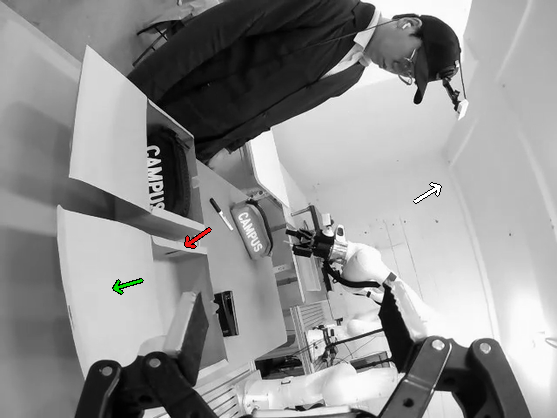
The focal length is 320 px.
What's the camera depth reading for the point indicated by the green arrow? 0.34 metres.
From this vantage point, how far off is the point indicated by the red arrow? 0.58 metres.
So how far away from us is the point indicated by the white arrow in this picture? 3.58 metres.
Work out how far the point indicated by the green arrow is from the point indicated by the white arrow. 3.94 metres.
